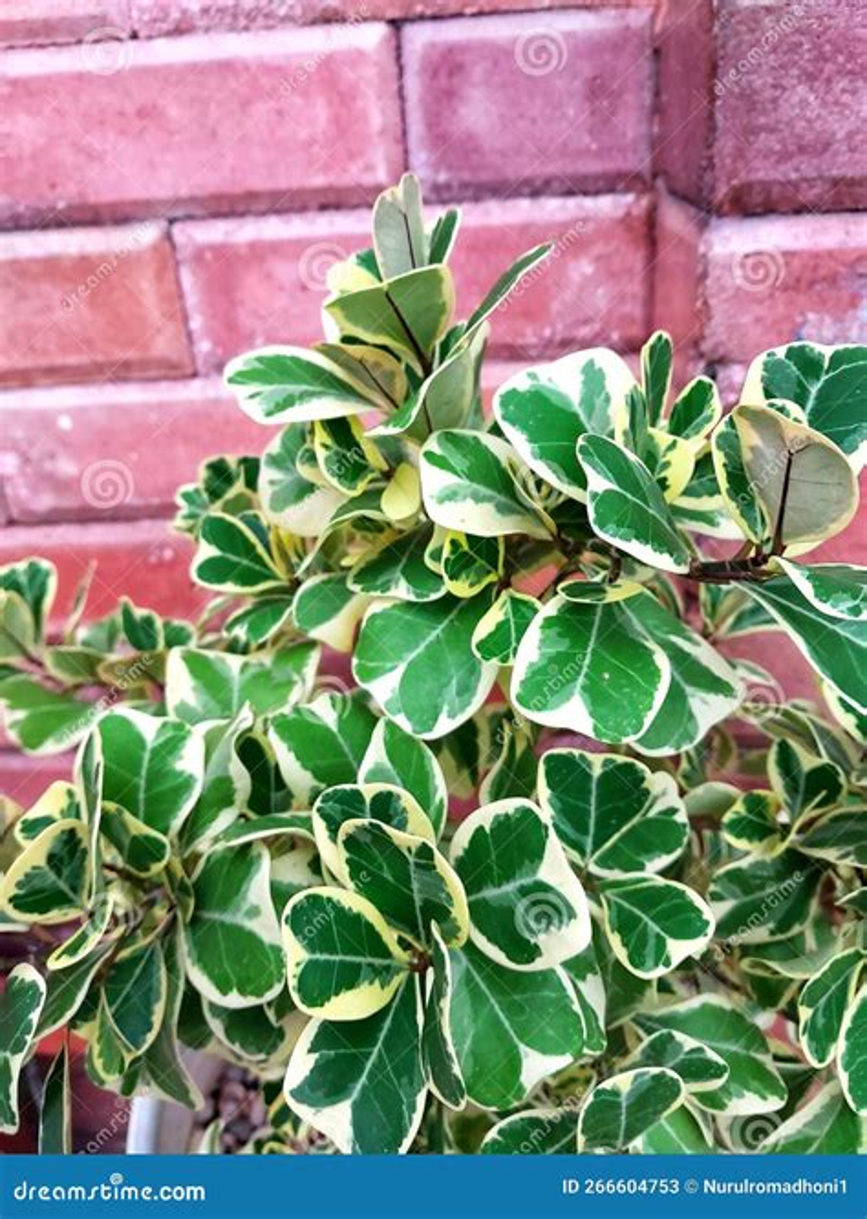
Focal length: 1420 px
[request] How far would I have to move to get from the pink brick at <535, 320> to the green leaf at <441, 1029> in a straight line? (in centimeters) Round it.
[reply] Estimated: 32 cm.
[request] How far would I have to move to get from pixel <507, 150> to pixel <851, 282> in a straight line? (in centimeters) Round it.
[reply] Estimated: 15 cm.
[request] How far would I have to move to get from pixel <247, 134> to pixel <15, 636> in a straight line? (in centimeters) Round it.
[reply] Estimated: 22 cm.
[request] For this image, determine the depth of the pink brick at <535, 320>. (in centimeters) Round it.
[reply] 61 cm from the camera.
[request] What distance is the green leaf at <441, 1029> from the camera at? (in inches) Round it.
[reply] It's about 16 in away.
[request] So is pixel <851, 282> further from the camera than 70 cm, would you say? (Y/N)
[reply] N
